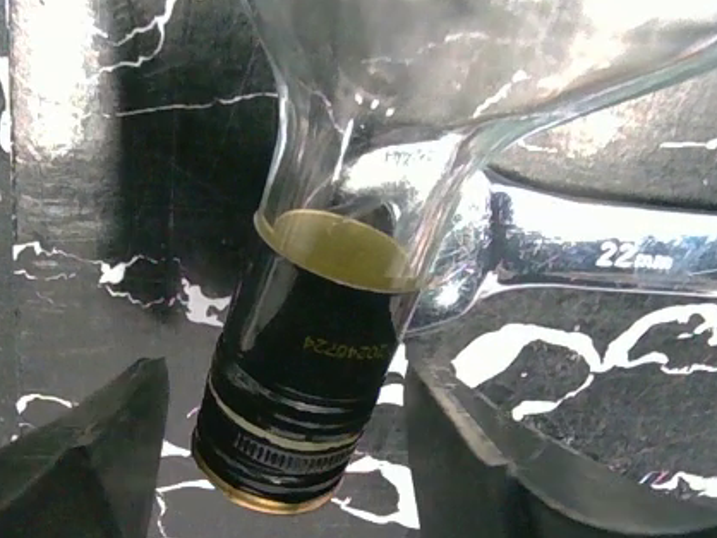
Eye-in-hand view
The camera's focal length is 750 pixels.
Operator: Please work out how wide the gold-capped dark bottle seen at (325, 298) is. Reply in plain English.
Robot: To fit around the gold-capped dark bottle seen at (325, 298), the fingers should spread 1.1 in.
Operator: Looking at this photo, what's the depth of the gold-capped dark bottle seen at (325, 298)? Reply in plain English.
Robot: The gold-capped dark bottle seen at (325, 298) appears at a camera distance of 4.5 in.
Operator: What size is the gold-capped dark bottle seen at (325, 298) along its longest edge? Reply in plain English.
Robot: The physical length of the gold-capped dark bottle seen at (325, 298) comes to roughly 2.0 in.
